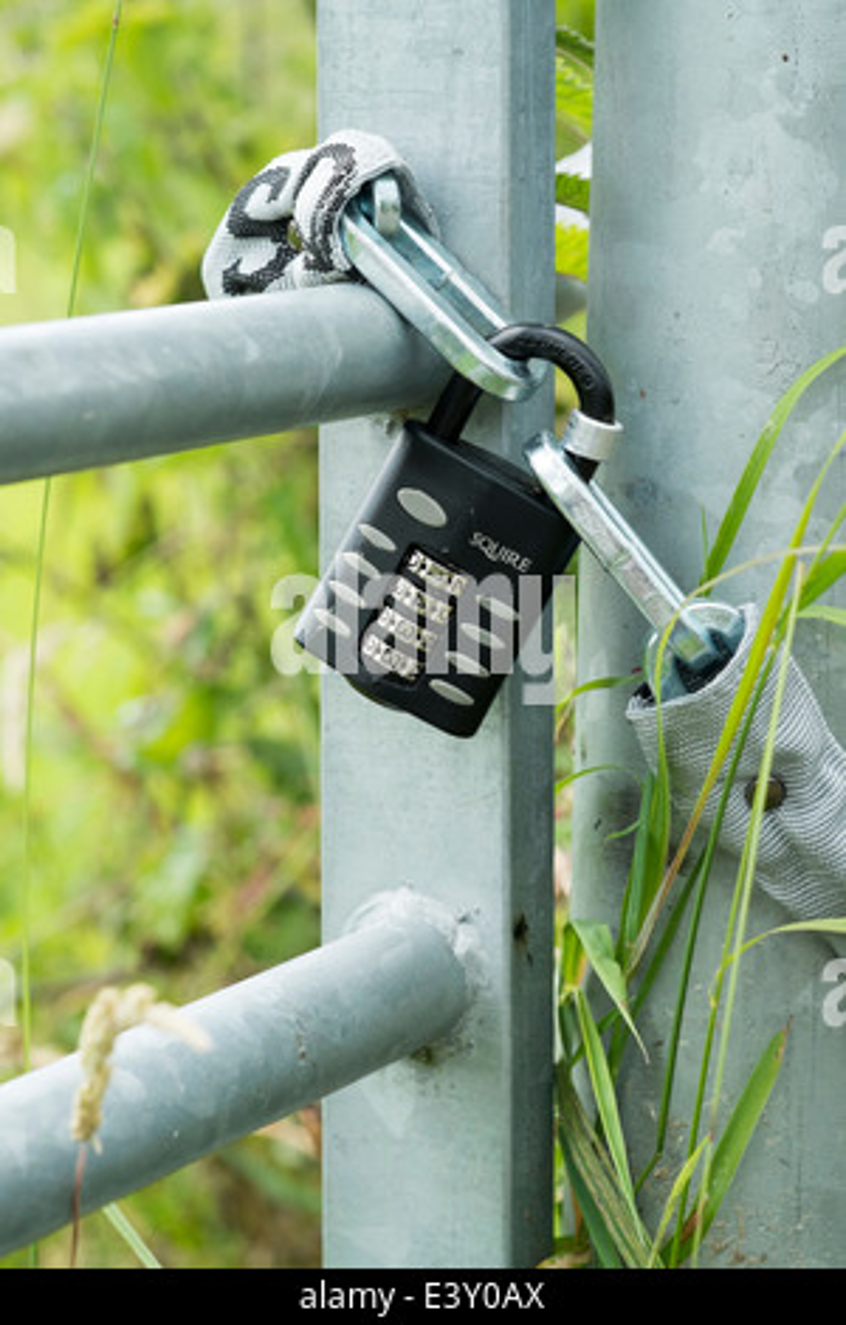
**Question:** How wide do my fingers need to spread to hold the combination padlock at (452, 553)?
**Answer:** about 0.053 metres

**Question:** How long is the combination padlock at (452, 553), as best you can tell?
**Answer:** about 0.107 metres

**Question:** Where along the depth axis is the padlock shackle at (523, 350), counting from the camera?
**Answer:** about 0.681 metres

